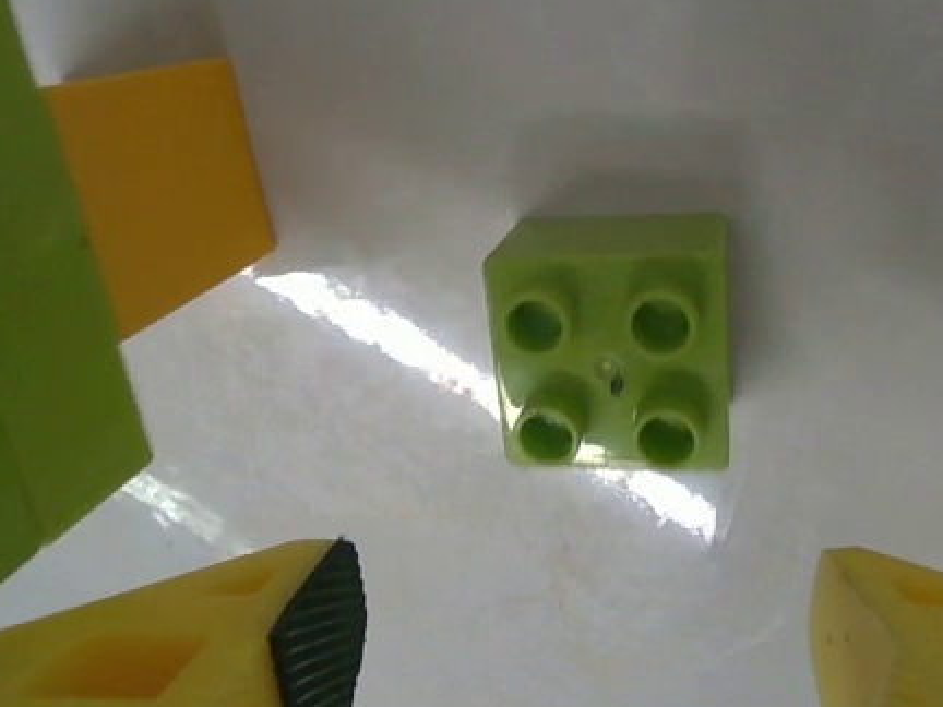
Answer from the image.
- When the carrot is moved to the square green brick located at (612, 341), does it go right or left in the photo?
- Right.
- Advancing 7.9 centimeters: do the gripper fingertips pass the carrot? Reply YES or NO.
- YES.
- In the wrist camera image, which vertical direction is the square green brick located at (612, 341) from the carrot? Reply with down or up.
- Down.
